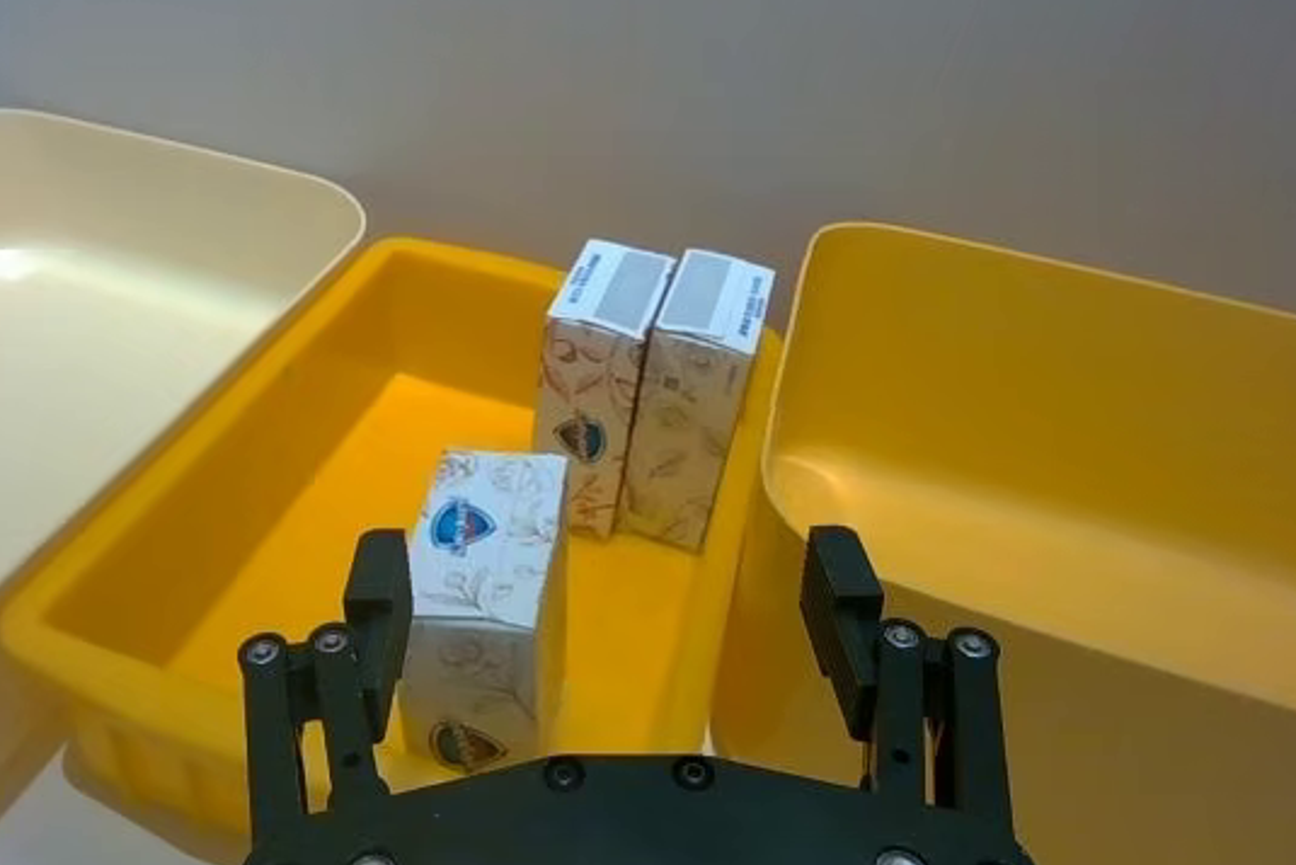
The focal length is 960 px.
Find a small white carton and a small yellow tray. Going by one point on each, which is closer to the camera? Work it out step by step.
Small white carton: at (609, 296), depth ≈ 33.9 cm
Small yellow tray: at (1067, 454), depth ≈ 39.7 cm
Compare the depths: 33.9 < 39.7
Answer: small white carton
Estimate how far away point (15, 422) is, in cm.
40.6
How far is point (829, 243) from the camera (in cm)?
37.0
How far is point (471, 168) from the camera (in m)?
0.424
